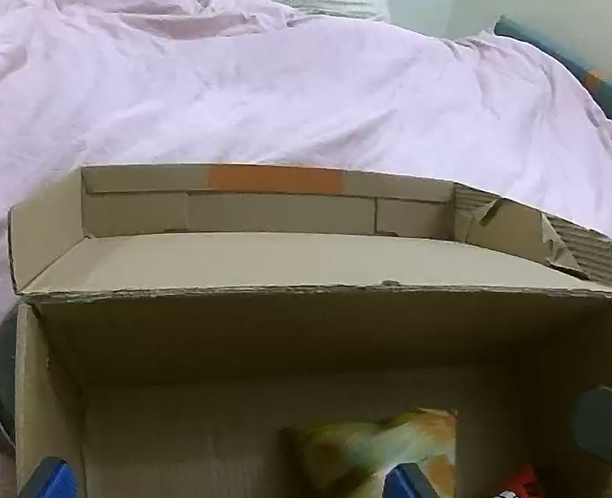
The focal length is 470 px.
The distance between the lens and the open cardboard box seen at (211, 342) is 17.8 centimetres.
From the viewpoint of this photo, the pink duvet seen at (226, 80) is 69.6 centimetres away.
The distance between the lens and the spot at (460, 454) is 24.7 centimetres.
Comparing how far the spot at (338, 430) and the spot at (20, 56) are from the camera, the farther is the spot at (20, 56).
From where the picture was taken, the spot at (86, 466) is about 18.8 centimetres away.
Taking depth into account, the pink duvet seen at (226, 80) and the open cardboard box seen at (211, 342) are 60.3 centimetres apart.
Of the pair the spot at (98, 231) and the spot at (152, 396), the one farther out is the spot at (98, 231).
